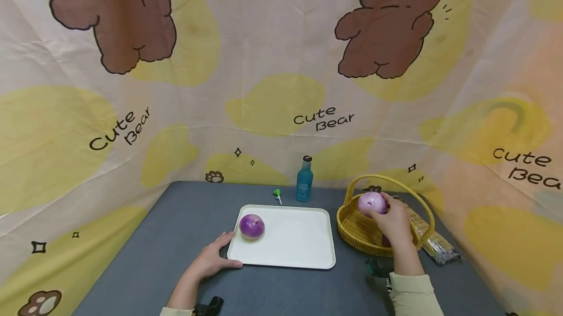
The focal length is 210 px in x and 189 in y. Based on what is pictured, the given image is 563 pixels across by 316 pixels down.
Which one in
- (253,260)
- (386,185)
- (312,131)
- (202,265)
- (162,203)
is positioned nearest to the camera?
(202,265)

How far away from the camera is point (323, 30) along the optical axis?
1.599ft

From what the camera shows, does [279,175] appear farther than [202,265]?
Yes

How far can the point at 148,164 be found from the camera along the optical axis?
64.9 centimetres

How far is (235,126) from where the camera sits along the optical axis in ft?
2.249

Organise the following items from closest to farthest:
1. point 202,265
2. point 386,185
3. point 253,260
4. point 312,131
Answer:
point 202,265, point 253,260, point 312,131, point 386,185

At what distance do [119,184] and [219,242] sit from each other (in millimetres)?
320

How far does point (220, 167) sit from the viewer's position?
812 mm

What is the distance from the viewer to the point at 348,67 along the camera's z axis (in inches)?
21.48

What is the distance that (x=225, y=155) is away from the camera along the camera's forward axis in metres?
0.772

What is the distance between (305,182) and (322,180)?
130mm

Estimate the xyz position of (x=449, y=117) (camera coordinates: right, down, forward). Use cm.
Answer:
(51.0, -13.7, 64.1)

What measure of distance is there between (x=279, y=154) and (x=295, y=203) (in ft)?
0.724

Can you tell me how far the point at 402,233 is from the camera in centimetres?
47.5

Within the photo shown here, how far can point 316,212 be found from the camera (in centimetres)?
72.2

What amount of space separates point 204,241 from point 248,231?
142 mm

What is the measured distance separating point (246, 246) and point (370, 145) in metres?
0.547

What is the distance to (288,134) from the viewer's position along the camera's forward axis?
689 millimetres

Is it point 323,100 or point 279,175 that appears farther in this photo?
point 279,175

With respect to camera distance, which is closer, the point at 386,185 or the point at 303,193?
the point at 303,193

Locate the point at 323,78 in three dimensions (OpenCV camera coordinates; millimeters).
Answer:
(105, -236, 559)

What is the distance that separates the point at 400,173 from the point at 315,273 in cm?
50.4

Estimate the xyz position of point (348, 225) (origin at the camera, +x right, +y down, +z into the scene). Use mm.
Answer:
(214, 252, 691)
